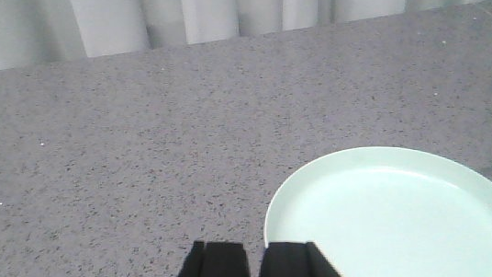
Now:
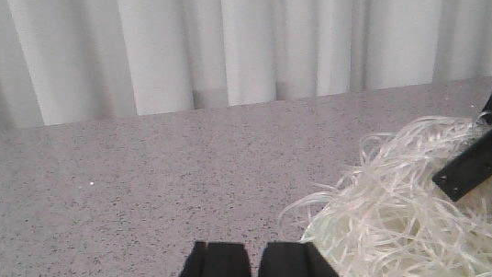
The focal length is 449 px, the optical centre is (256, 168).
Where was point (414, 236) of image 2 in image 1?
moved
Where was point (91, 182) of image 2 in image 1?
[41, 143]
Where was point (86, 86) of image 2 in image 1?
[26, 25]
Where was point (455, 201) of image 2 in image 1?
moved
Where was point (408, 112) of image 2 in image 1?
[378, 51]
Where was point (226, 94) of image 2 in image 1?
[183, 29]
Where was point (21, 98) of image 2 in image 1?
out of view
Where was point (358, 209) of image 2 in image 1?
moved
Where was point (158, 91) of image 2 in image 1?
[108, 30]
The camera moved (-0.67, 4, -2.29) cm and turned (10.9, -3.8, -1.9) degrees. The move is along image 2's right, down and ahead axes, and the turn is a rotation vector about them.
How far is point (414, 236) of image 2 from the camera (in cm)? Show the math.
Same point in image 1: it moved, so can't triangulate
Depth ≈ 28.3 cm
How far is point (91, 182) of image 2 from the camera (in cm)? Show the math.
Same point in image 1: (41, 143)
Lens distortion: small
With the camera's turn undone = (41, 143) rotated by (-10.9, 3.8, 1.9) degrees = (75, 222)
Parallax in y = 222 - 182 = 40 px
Pixels from centre = 222 - 168 = 54 px
Depth = (focal length · move down - pixels from centre · move ahead) / parallax = (449 · 4 - 54 · (-2.29)) / 40 = (1796 - (-123.66)) / 40 = 1919.66 / 40 = 48.0 cm
